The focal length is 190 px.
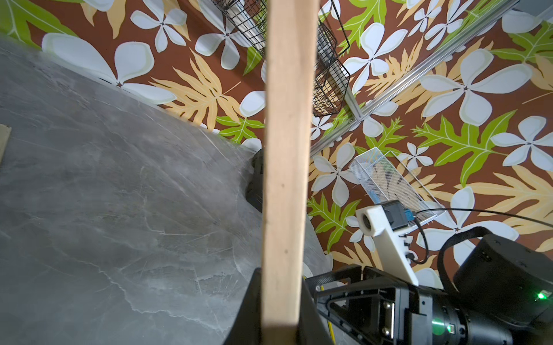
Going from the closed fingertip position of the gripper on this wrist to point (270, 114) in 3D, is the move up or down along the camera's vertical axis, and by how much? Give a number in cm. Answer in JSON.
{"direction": "up", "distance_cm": 6.3}

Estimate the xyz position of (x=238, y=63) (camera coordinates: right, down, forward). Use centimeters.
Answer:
(-9.5, -25.8, 49.6)

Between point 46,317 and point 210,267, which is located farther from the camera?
point 210,267

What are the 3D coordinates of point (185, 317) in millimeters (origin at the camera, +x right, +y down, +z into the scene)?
(-134, 206, 288)

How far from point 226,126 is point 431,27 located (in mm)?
723

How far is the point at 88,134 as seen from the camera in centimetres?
31.9

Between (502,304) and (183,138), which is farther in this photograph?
(183,138)

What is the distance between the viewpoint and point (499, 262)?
175mm

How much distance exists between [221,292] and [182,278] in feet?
0.26

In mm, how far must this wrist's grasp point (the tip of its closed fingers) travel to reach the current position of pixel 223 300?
319

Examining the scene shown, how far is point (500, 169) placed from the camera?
56.3 cm

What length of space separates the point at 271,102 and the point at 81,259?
0.33 metres

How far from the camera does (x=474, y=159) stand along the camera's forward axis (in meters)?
0.60

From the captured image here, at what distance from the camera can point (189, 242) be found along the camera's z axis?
357 mm

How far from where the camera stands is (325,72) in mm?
590

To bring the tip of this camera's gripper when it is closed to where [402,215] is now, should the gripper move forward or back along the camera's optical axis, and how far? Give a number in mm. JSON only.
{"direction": "forward", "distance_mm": 132}

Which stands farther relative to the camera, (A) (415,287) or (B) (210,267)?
(B) (210,267)

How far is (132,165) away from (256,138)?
45.5cm

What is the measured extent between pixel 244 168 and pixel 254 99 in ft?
0.68

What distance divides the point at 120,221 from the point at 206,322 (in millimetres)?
199

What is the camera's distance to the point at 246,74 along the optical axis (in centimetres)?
52.9

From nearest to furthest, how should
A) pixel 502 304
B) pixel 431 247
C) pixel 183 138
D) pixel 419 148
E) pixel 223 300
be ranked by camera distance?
1. pixel 502 304
2. pixel 223 300
3. pixel 183 138
4. pixel 431 247
5. pixel 419 148

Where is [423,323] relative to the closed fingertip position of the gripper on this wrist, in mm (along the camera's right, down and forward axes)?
(133, 77, 77)

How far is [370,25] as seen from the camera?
1.758 feet

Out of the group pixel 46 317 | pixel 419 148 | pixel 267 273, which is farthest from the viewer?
pixel 419 148

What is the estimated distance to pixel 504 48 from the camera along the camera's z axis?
2.040 ft

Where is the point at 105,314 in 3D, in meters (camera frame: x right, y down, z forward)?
(-0.201, 0.159, 0.228)
